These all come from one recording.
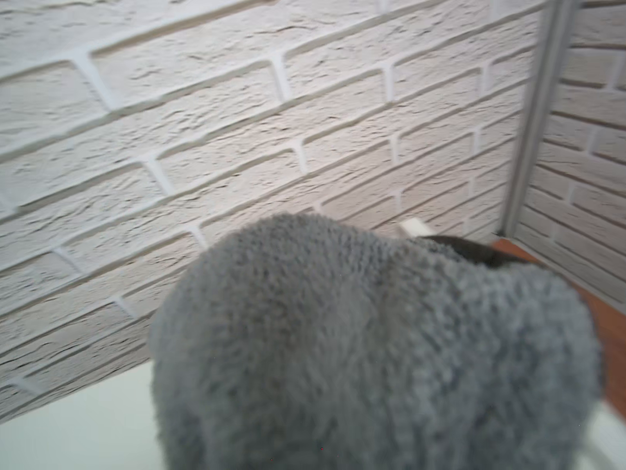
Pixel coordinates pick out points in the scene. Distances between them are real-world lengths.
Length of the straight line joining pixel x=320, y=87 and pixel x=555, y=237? I'd say 56 cm.
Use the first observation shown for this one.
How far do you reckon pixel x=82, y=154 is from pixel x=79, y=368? Just about 32 cm.
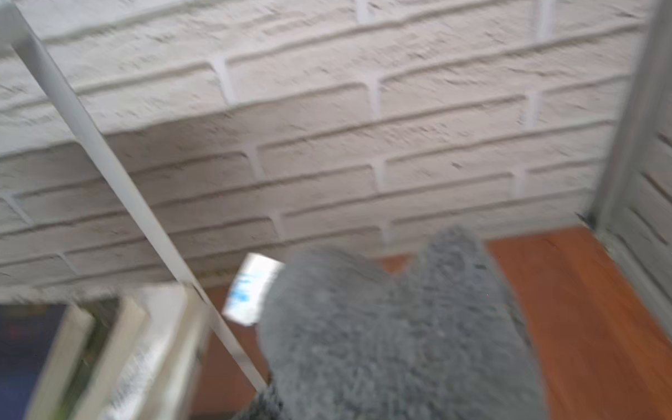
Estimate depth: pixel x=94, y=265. The camera is 52 cm from pixel x=94, y=265.
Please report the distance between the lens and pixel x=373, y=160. It's roughly 44 cm from the lens.
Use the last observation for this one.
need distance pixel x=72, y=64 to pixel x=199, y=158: Roughly 14 cm.
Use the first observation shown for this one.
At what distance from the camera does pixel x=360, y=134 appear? The camera is 38 cm from pixel x=360, y=134.
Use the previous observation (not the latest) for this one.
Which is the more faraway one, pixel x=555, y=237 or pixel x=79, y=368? I'd go with pixel x=555, y=237.
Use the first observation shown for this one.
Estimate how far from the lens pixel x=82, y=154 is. The depth is 30 cm.
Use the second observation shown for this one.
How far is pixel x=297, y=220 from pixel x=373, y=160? Around 12 cm, point to point.
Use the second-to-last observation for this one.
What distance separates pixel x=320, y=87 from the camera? Close to 33 cm.
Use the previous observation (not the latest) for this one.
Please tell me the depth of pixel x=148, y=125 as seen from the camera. Around 30 cm.
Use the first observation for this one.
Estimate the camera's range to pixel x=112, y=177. Estimated at 32 cm.
